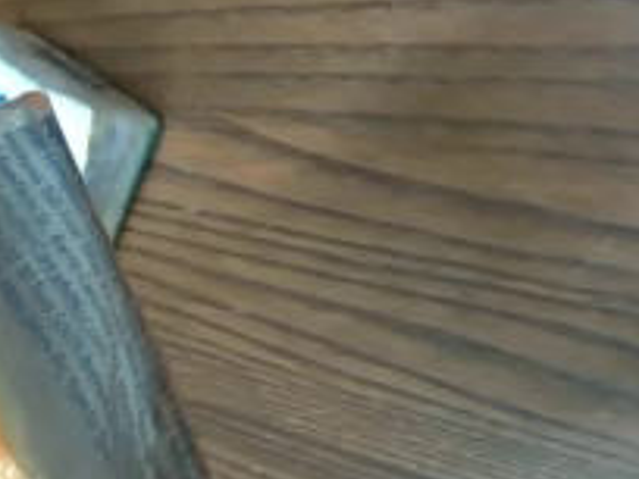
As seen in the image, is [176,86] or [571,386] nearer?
[571,386]

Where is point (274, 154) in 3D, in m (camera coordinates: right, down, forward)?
(-0.011, -0.018, 0.231)

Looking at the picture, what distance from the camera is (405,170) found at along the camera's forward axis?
216mm

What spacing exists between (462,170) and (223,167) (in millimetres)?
58

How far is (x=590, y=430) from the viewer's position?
207mm

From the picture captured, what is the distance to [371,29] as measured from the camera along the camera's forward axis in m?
0.213

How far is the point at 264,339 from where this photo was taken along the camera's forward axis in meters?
0.243

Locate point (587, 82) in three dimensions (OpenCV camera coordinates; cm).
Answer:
(4.7, -2.8, 19.5)

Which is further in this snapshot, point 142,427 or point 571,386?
point 571,386

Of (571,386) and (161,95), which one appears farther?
(161,95)

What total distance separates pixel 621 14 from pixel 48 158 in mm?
124

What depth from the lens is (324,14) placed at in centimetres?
21.8

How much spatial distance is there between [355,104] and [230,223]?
0.043 m

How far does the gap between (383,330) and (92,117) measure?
8.0 cm

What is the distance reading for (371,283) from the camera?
0.225 metres

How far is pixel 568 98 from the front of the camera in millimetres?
197

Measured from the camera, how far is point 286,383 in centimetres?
24.2

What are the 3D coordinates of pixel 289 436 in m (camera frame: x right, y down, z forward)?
(-0.008, 0.048, 0.245)

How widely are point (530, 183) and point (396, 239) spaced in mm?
31

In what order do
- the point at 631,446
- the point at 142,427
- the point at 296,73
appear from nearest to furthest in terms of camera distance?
the point at 142,427 < the point at 631,446 < the point at 296,73

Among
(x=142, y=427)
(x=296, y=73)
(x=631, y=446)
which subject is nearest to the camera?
(x=142, y=427)

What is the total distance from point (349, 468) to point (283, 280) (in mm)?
47

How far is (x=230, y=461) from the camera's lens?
0.256m
